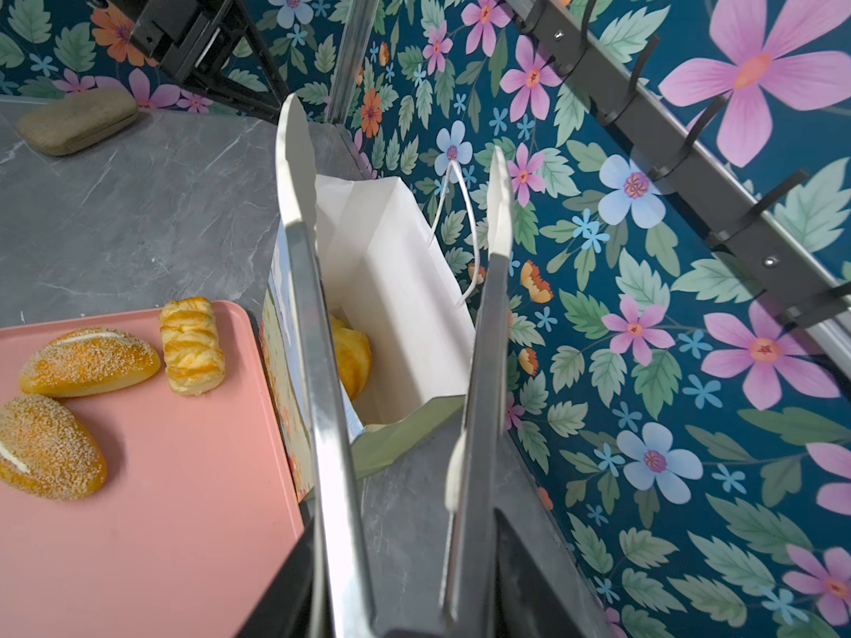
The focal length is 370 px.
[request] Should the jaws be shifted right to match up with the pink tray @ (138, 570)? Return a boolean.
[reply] False
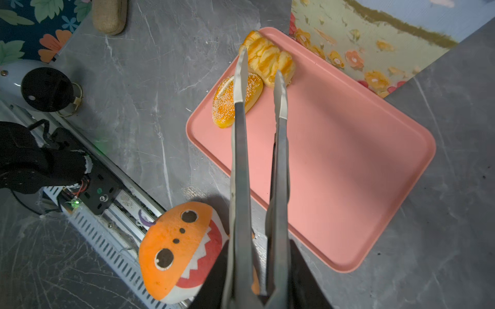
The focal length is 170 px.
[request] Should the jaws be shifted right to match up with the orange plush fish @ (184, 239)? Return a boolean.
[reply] False
